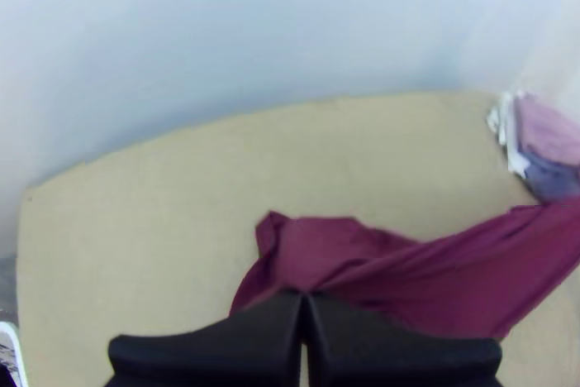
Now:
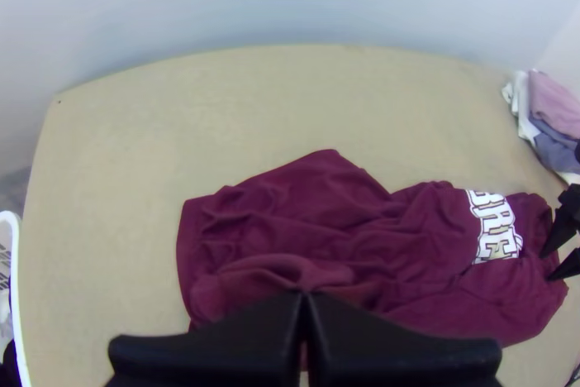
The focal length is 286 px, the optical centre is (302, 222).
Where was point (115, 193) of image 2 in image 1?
[103, 313]
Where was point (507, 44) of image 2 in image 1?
[488, 60]
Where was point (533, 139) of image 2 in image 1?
[523, 172]
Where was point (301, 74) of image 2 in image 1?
[271, 151]
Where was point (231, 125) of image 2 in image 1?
[204, 229]
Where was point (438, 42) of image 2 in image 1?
[416, 74]
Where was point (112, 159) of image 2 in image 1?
[93, 275]
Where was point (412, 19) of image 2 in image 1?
[387, 56]
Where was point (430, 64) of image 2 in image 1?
[410, 106]
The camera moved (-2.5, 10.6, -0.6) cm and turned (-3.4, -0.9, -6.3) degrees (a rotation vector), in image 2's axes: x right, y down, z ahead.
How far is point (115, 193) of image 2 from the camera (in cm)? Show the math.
Match in image 1: (103, 313)
Lens distortion: too large to triangulate
Estimated depth ≈ 29.7 cm
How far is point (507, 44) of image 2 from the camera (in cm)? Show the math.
Match in image 1: (488, 60)
Lens distortion: too large to triangulate
Estimated depth ≈ 60.7 cm
